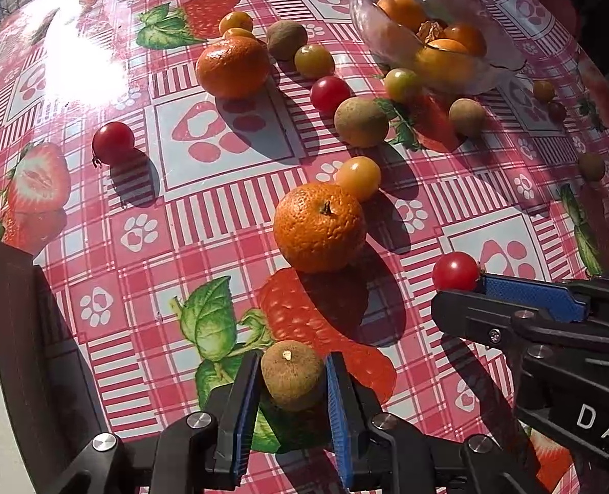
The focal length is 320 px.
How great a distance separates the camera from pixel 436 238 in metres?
0.149

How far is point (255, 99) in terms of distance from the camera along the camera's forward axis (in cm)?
16.1

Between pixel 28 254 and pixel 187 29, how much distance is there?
0.181m

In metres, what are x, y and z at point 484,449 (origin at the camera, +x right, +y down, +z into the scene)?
(0.046, 0.049, 0.057)

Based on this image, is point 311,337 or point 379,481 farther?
point 311,337

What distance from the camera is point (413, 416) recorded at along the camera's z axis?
12.2 cm

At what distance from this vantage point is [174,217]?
0.136 metres

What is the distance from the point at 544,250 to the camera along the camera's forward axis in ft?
0.517

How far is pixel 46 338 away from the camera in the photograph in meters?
0.111

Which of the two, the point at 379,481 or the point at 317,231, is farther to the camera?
the point at 317,231

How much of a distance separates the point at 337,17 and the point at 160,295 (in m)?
0.231

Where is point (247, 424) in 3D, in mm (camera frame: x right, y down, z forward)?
(-16, 50, 79)

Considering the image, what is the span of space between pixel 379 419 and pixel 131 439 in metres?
0.108

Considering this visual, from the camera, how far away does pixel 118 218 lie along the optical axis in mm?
133

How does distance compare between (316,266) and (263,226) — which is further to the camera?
(263,226)

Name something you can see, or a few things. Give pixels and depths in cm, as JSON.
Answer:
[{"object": "glossy pink checked tablecloth", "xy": [167, 248], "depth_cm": 13.2}]

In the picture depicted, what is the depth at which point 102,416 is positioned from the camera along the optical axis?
0.105m

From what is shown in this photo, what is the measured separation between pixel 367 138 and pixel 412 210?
0.138ft
